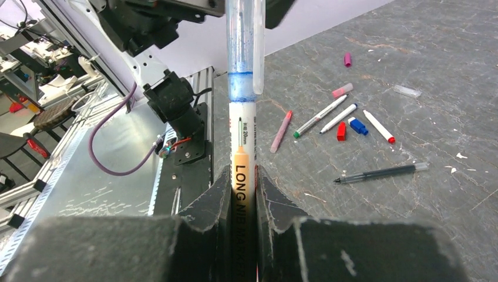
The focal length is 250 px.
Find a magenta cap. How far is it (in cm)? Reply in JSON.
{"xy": [348, 54], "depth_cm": 55.5}
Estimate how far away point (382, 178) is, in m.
0.341
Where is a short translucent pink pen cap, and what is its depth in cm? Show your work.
Pixel: (346, 88)
Edge pixels: (333, 95), (352, 85)
Size in pixels = sqrt((352 - 333)**2 + (95 - 85)**2) = 21 px
Physical size ~ 4.1 cm
Distance from the camera = focal length * physical size / size in pixels = 250 * 4.1 / 21 = 48.8 cm
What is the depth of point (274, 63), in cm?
67.5
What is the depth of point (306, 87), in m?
0.546
